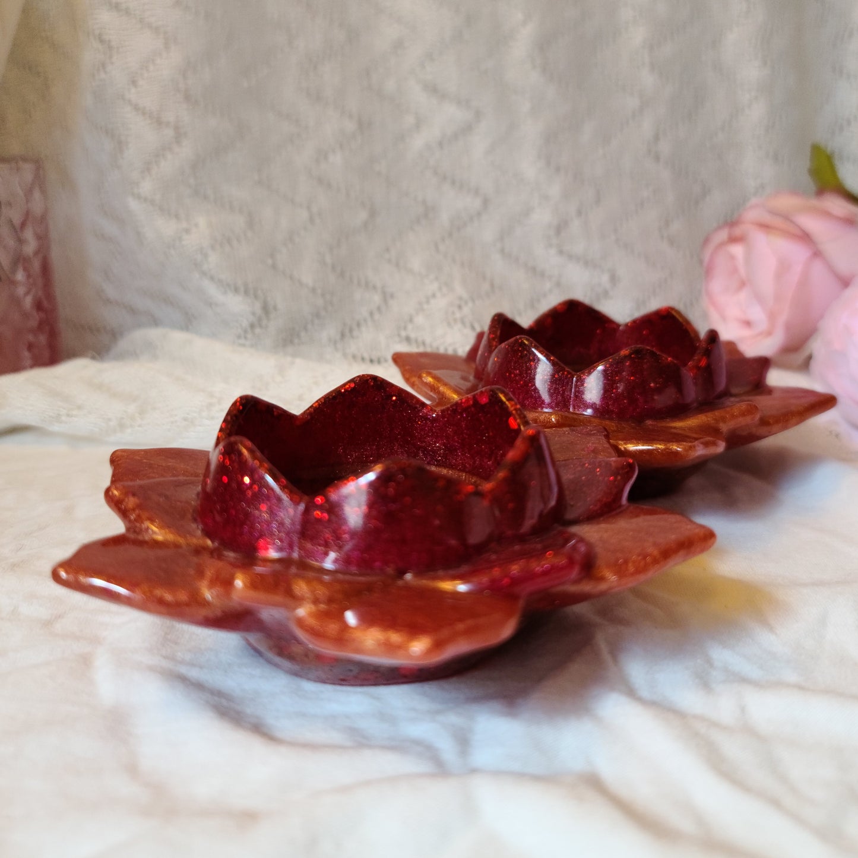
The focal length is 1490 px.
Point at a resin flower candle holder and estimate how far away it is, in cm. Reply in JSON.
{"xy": [377, 530], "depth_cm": 27.4}
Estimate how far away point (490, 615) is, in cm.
25.5
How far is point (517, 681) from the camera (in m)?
0.299
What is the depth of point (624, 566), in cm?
27.3
